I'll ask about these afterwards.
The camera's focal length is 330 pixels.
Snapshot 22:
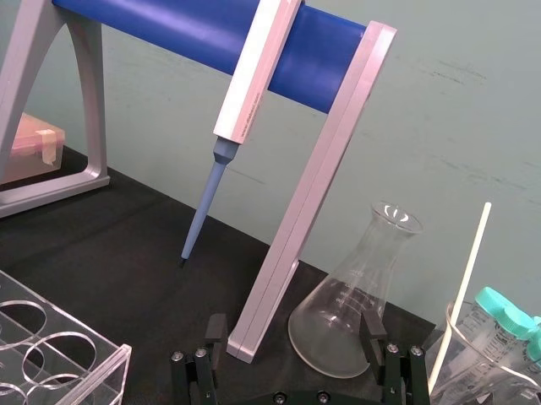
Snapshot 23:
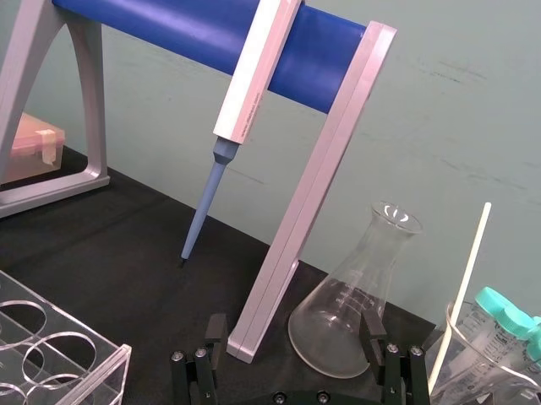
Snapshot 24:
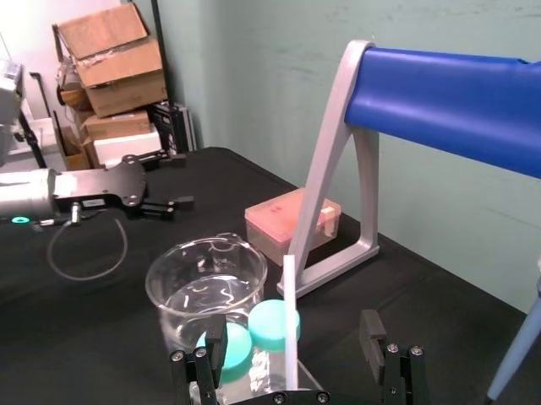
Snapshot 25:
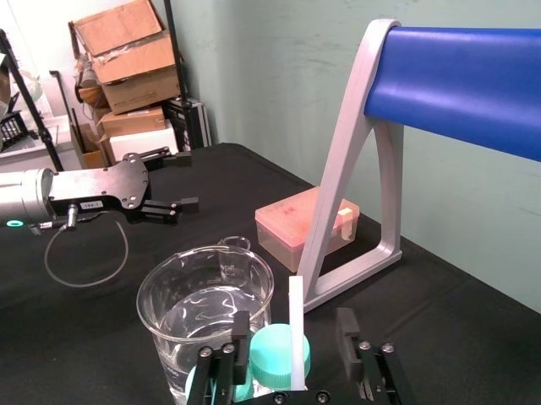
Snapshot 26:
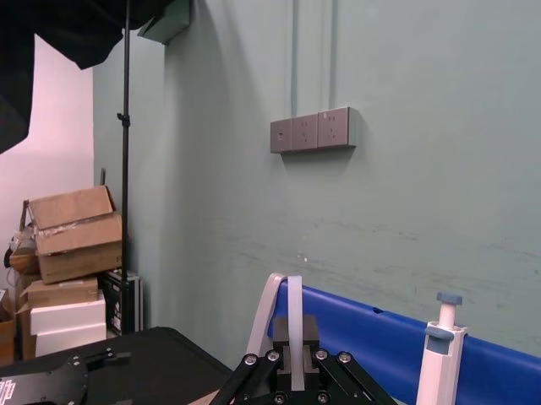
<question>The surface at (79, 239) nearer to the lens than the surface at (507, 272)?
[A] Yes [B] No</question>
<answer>B</answer>
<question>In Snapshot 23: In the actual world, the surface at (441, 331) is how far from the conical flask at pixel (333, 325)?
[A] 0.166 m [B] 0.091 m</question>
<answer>B</answer>
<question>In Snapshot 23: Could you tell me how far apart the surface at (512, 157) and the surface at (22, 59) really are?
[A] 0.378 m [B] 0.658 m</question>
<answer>B</answer>
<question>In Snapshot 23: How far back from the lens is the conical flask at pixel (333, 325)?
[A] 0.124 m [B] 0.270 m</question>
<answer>B</answer>
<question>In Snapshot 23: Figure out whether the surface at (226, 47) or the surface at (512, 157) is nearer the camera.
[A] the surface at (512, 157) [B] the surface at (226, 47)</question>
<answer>B</answer>
